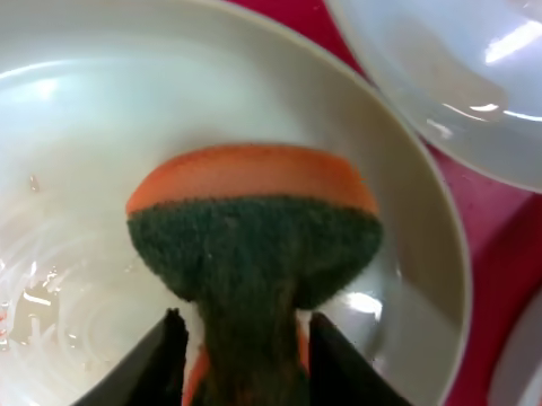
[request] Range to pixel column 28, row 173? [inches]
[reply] It's about 3.5 in away.
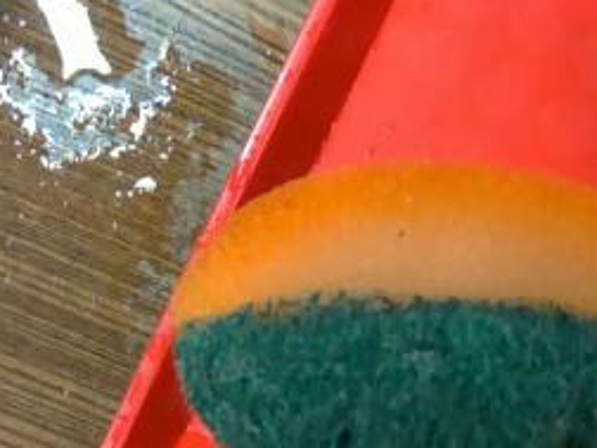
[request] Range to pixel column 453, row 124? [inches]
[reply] It's about 7.1 in away.
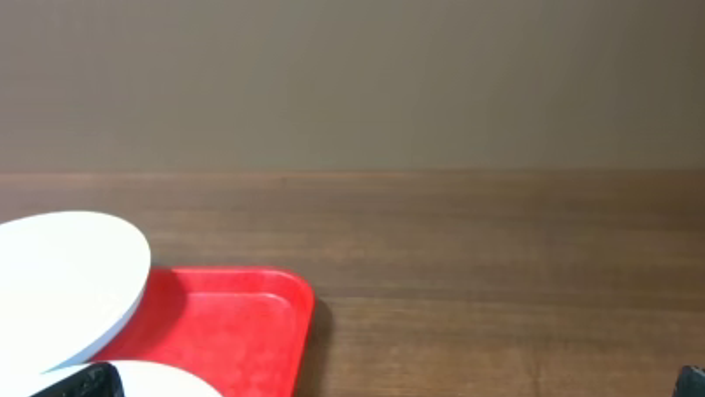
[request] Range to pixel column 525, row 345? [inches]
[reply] It's about 14.4 in away.
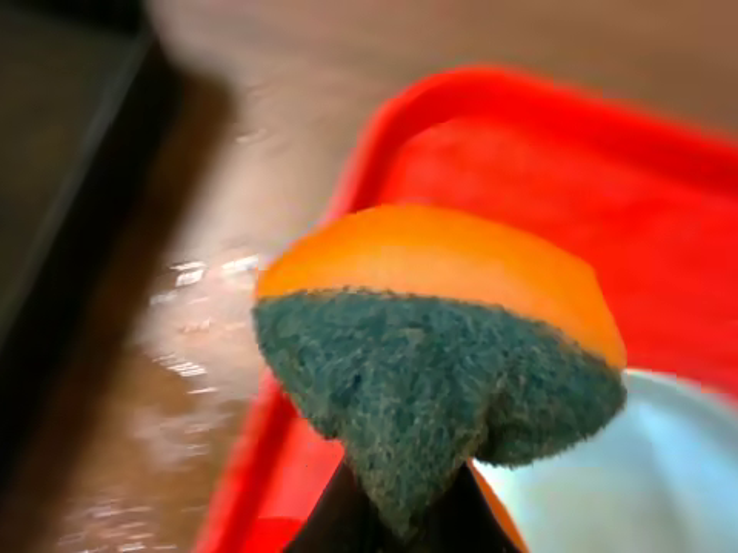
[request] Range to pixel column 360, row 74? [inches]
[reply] It's about 8.7 in away.
